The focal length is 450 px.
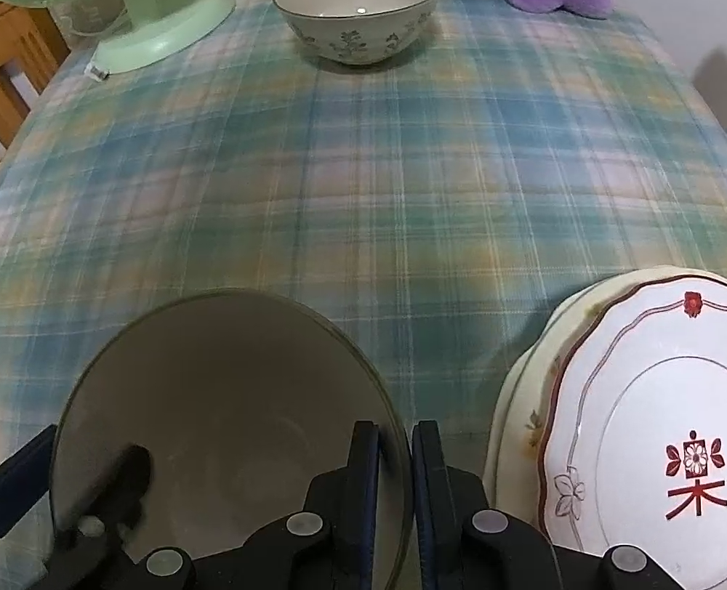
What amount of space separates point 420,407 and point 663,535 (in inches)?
5.13

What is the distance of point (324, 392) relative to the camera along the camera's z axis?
0.138 metres

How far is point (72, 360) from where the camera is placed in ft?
0.759

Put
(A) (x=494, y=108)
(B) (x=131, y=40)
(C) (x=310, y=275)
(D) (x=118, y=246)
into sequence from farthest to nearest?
(B) (x=131, y=40) → (A) (x=494, y=108) → (D) (x=118, y=246) → (C) (x=310, y=275)

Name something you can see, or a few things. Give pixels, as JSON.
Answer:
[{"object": "floral bowl", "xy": [358, 10]}]

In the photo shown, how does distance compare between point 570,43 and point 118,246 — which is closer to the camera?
point 118,246

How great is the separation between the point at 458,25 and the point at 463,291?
28.3 centimetres

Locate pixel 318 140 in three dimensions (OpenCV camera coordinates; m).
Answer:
(-0.031, -0.105, 0.292)

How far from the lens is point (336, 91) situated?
12.46 inches

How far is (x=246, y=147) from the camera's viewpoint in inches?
11.64

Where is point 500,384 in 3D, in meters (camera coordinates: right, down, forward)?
(0.066, 0.043, 0.206)

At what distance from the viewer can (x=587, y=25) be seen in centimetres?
36.1

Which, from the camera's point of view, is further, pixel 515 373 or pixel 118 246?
pixel 118 246

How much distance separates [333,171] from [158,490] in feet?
0.684

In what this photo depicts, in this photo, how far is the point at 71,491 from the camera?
121 millimetres

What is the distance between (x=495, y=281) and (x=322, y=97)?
0.193 m

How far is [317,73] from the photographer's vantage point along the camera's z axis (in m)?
0.331

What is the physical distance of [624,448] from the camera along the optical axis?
0.160m
